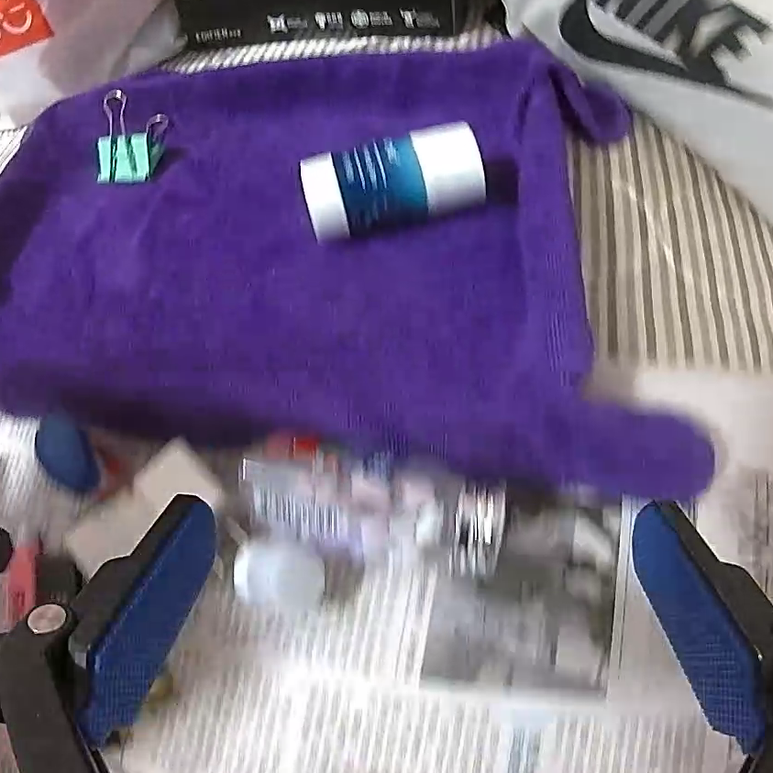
For the bottle, the width is 3.8 cm.
When the purple towel and the newspaper are compared by distance to the camera, the closer is the newspaper.
Straight-line distance, the newspaper located at (597, 644) to the bottle located at (392, 178): 18.9 cm.
From one end to the other, the bottle is roughly 7.5 cm.
Between the blurred clutter and the binder clip, the one lying at greater depth is the binder clip.
